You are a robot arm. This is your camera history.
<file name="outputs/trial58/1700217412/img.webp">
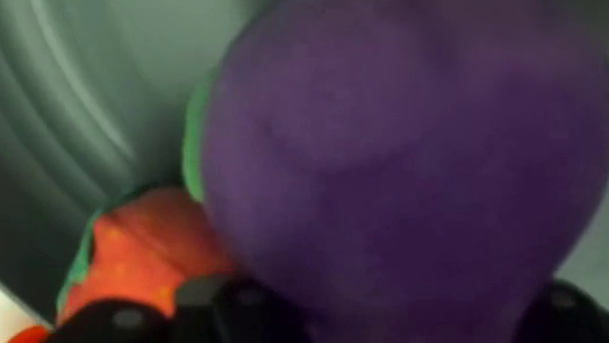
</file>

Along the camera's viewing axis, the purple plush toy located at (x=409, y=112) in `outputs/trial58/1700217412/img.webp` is 0.120 m out.
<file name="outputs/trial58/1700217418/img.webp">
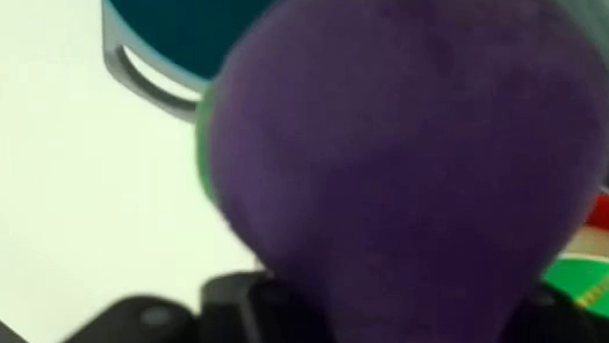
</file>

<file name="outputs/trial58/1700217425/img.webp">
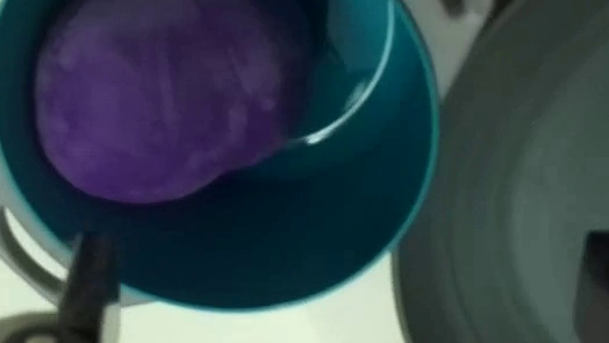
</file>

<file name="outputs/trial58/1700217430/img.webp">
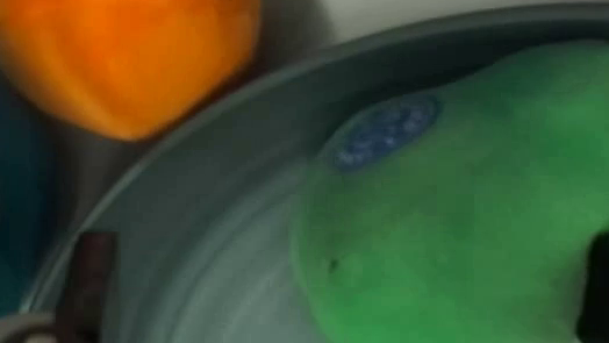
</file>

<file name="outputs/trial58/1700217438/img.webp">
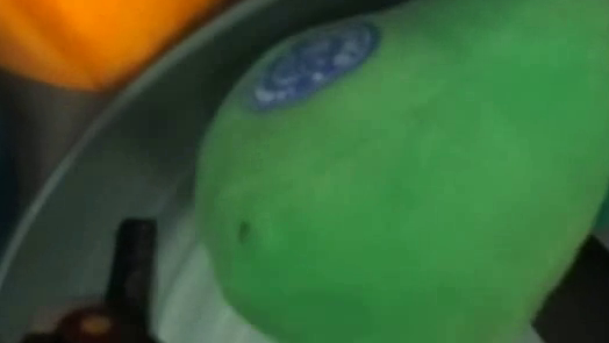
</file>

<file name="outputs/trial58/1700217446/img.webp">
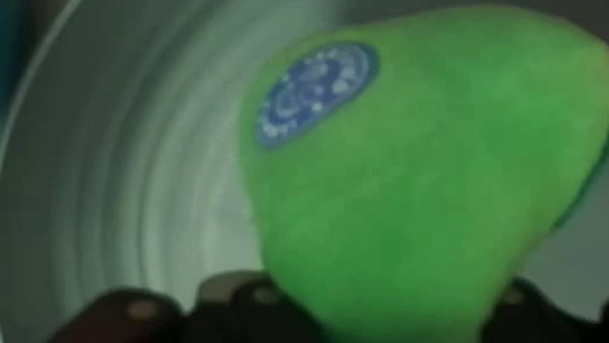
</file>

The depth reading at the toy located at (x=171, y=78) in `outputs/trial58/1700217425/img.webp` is 0.215 m.
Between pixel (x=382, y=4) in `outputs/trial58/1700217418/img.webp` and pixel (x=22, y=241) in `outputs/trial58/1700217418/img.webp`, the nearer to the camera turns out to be pixel (x=382, y=4) in `outputs/trial58/1700217418/img.webp`.
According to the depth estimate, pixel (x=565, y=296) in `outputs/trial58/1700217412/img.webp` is 0.138 m from the camera.
